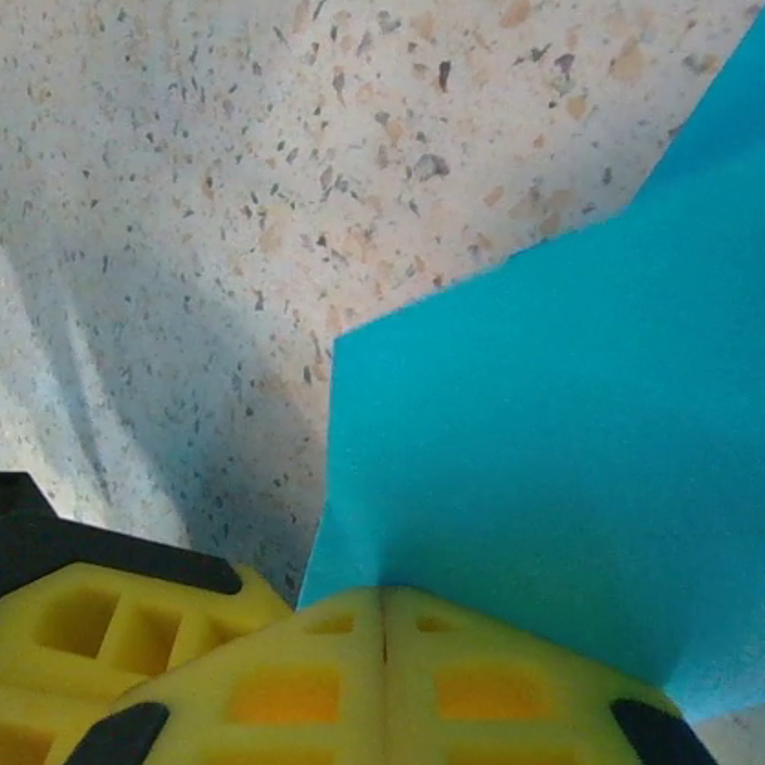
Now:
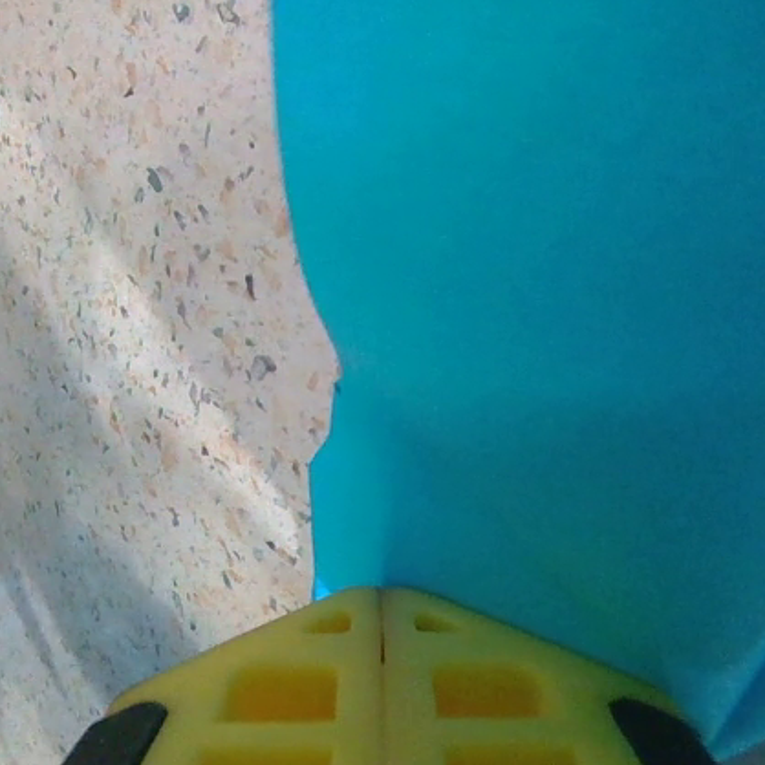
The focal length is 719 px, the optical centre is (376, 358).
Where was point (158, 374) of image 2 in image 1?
[284, 147]
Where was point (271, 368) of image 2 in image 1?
[442, 171]
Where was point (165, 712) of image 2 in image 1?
on the gripper
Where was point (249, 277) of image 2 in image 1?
[446, 64]
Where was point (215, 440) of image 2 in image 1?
[339, 232]
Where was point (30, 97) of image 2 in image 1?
out of view
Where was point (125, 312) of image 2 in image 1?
[258, 69]
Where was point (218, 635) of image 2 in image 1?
[279, 427]
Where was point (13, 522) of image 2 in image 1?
[43, 266]
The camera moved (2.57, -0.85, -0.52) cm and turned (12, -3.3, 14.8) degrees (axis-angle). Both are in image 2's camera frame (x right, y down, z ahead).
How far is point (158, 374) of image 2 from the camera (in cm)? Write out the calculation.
In image 1: (284, 147)
Lens distortion: small
With the camera's turn undone = (284, 147) rotated by (-12, 3.3, -14.8) degrees = (298, 326)
Parallax in x = 298 − 158 = 140 px
Pixels from centre = 298 − 376 = -78 px
Depth = (focal length × move right − pixels from centre × move ahead) ÷ parallax = (719 × 2.57 − (-78) × (-0.52)) ÷ 140 = (1847.83 − 40.56) ÷ 140 = 1807.27 ÷ 140 = 12.9 cm
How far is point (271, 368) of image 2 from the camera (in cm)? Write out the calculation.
In image 1: (442, 171)
Lens distortion: small
With the camera's turn undone = (442, 171) rotated by (-12, 3.3, -14.8) degrees = (451, 308)
Parallax in x = 451 − 271 = 180 px
Pixels from centre = 451 − 376 = 75 px
Depth = (focal length × move right − pixels from centre × move ahead) ÷ parallax = (719 × 2.57 − 75 × (-0.52)) ÷ 180 = (1847.83 − (-39)) ÷ 180 = 1886.83 ÷ 180 = 10.5 cm
